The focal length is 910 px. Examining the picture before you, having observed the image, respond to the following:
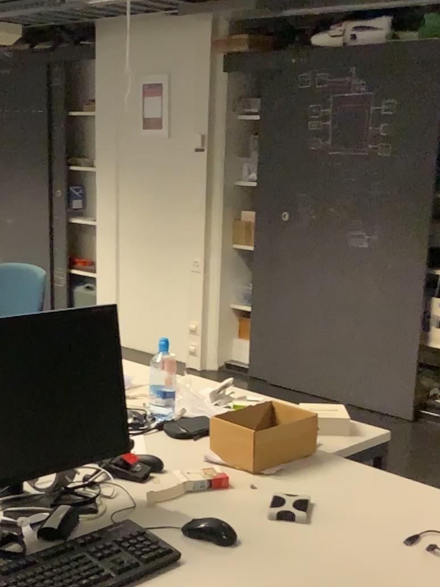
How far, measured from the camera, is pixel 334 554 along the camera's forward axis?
1768 millimetres

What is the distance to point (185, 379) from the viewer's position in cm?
275

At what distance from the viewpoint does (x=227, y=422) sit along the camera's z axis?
2.30 m

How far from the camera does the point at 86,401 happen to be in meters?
1.97

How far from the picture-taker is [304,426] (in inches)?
91.3

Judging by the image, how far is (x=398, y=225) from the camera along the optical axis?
504 cm

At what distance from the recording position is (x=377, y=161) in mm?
5091

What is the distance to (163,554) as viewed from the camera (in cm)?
169

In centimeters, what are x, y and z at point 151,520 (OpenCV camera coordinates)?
(-15, 48, 188)

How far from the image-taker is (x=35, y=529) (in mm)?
1789

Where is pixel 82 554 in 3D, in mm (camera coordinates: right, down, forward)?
(-255, 485, 1644)
